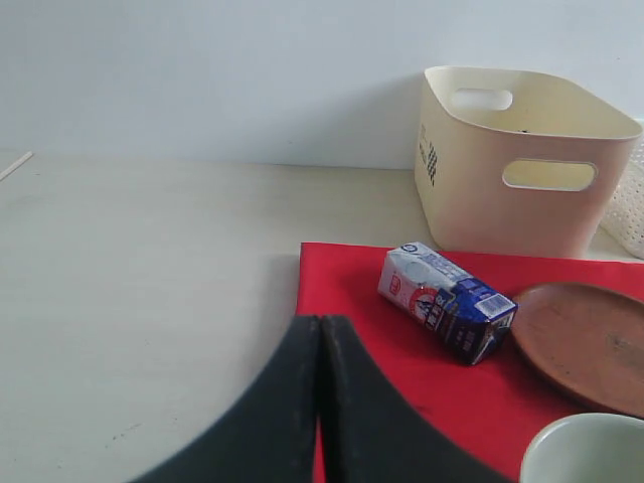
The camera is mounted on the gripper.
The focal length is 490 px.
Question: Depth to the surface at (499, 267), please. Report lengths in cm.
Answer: 48.1 cm.

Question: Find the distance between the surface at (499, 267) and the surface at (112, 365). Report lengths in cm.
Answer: 35.2 cm.

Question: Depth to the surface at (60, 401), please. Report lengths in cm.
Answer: 34.5 cm.

